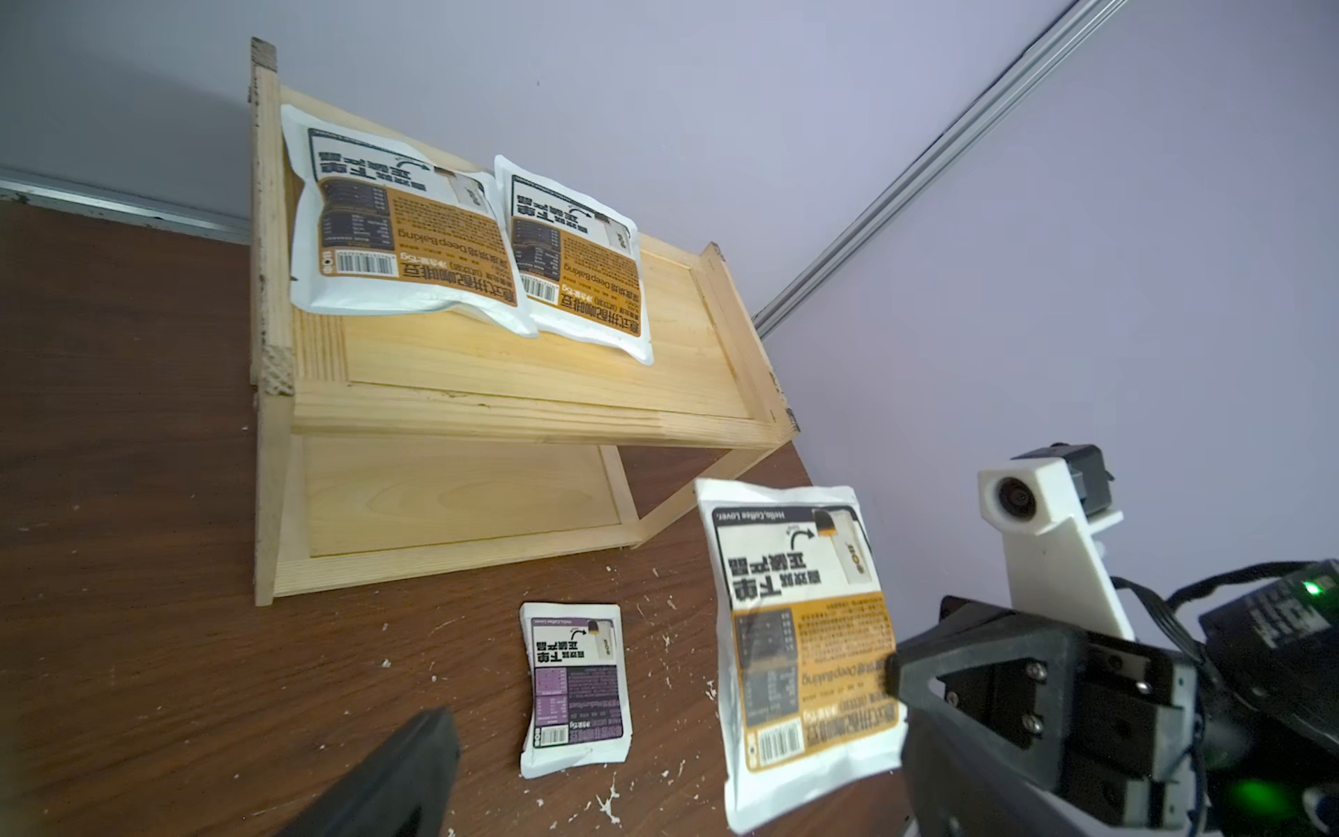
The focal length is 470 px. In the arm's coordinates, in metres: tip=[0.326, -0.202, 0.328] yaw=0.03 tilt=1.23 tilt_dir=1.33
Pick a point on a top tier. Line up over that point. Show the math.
Top tier: at (439, 373)
Where the gripper would land: (372, 806)
Error right in the picture ≈ -0.060 m (measured in the arm's xy plane; from this camera angle, the point appears right of the landing spot)
Error up in the picture ≈ 0.137 m
Picture right, in the arm's axes = (cos(yaw), sin(yaw)) = (cos(0.03), sin(0.03)) = (1.000, 0.030)
Picture up, in the arm's axes = (-sin(yaw), cos(yaw)) = (-0.030, 1.000)
Move = error right · picture right + error up · picture up = -0.060 · (1.000, 0.030) + 0.137 · (-0.030, 1.000) = (-0.064, 0.135) m
Goal = tip + move = (0.326, -0.202) + (-0.064, 0.135) = (0.262, -0.067) m
Length of the move = √((-0.064)² + 0.135²) = 0.149 m
Lined up already (within 0.02 m)? 0.149 ≥ 0.02, so no
